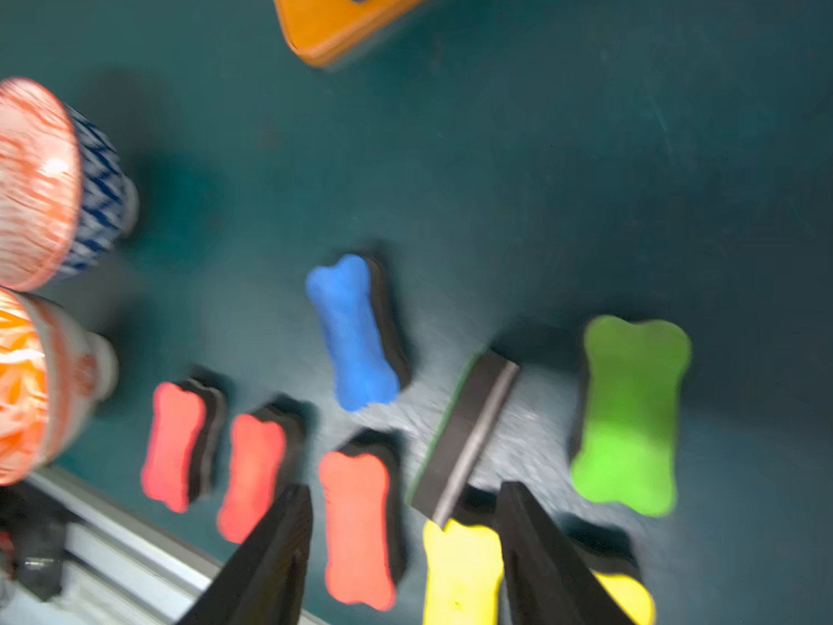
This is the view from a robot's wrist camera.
Q: What move in the gripper's own frame would carry the fingertips to the blue eraser at (340, 284) (cm)?
A: left: 3.1; up: 1.0; forward: 10.9
Q: Give me the in-plane correction for aiming the gripper at the green eraser at (637, 354). [cm]
A: right: 9.2; up: 0.3
Q: Figure out whether the end red eraser at (367, 558) lies left or right of the hand.
A: left
Q: Would a 3.5 cm advance of the TCP along its approach vector fall short of the green eraser at (637, 354)? (Y/N)
A: Y
Q: How much further along its pointing direction must the tool tip go to reach the level of the end red eraser at (367, 558) (cm)?
A: 5.1
Q: Given the wrist camera frame, should the end effector be moved up or down to point directly at the end red eraser at (367, 558)?
A: down
